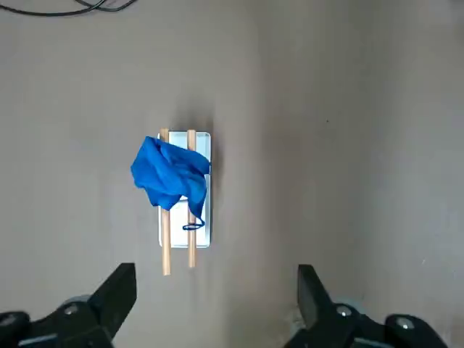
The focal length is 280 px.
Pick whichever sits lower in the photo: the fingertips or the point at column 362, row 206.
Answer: In the photo, the fingertips appear lower than the point at column 362, row 206.
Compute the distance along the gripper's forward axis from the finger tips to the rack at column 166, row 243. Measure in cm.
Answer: Roughly 31 centimeters.
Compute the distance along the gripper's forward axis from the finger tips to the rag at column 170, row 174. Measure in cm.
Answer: Roughly 25 centimeters.
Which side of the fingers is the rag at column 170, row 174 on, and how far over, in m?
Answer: 0.09 meters left, roughly.
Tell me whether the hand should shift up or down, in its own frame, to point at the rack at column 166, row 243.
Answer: You'd move down.
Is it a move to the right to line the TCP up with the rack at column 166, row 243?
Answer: Nope.
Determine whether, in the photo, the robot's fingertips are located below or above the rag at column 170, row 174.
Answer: The robot's fingertips appear below the rag at column 170, row 174 in the photo.
